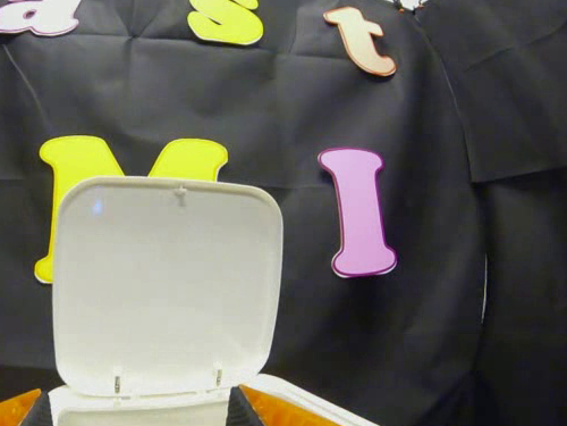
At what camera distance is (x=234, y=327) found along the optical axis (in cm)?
27.9

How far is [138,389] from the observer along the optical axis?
232mm

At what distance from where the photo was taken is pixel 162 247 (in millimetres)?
253

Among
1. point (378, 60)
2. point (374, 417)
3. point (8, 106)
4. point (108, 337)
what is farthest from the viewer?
point (378, 60)

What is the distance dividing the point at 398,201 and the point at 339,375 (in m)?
0.422

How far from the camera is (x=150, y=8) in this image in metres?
0.670

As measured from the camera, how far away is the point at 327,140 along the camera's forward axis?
2.421ft

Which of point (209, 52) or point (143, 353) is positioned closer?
point (143, 353)

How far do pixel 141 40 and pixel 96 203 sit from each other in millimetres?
602

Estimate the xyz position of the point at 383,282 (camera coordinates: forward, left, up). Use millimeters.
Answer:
(745, -222, -156)

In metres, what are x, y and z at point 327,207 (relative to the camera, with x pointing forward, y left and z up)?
(0.696, -0.085, 0.013)

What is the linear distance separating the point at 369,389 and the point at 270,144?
60.3 centimetres

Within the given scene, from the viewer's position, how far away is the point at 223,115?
67.4cm

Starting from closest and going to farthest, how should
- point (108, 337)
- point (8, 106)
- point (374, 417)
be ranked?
point (108, 337) < point (8, 106) < point (374, 417)

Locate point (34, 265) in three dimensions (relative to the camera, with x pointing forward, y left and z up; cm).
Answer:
(46.5, 38.6, -9.2)

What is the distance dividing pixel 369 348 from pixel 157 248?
0.609 meters

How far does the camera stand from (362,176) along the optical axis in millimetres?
739

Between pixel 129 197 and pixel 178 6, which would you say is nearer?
pixel 129 197

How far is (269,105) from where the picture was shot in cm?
71.9

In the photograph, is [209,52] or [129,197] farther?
[209,52]

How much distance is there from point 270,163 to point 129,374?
0.518 meters

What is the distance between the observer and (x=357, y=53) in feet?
2.750

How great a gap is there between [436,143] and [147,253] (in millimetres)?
820
